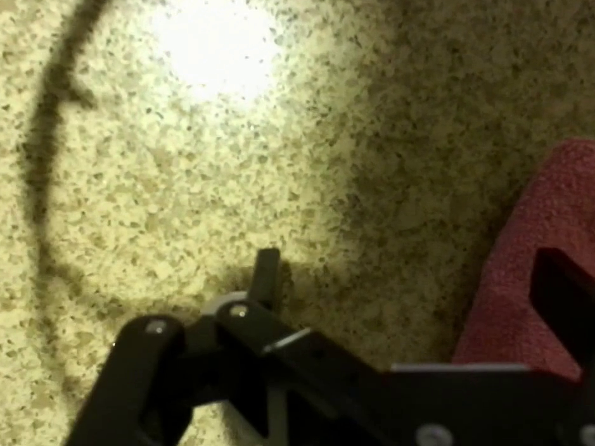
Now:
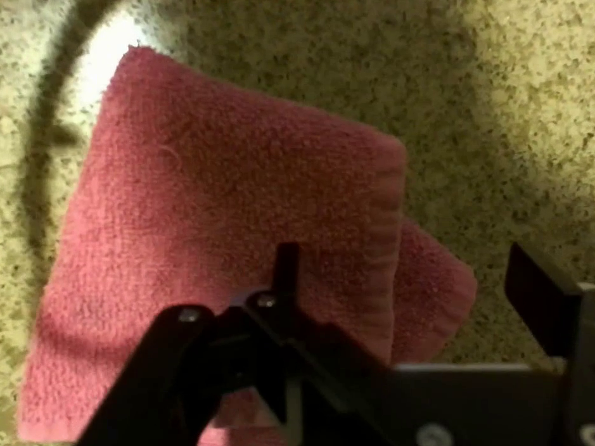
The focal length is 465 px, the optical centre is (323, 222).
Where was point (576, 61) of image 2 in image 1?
out of view
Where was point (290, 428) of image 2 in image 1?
on the gripper
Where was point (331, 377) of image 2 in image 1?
on the gripper
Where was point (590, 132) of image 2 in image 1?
out of view
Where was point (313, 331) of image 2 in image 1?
on the gripper
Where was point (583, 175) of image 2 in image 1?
out of view
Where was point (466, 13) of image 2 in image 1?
out of view
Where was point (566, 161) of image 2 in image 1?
out of view
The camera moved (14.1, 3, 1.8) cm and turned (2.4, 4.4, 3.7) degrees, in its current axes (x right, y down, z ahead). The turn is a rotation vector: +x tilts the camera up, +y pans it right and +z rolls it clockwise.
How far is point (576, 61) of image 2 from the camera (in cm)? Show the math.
Match in image 1: out of view, so can't triangulate
Depth: about 22.2 cm
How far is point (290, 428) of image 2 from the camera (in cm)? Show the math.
Match in image 1: it moves with the camera, so can't triangulate
Depth: about 10.2 cm
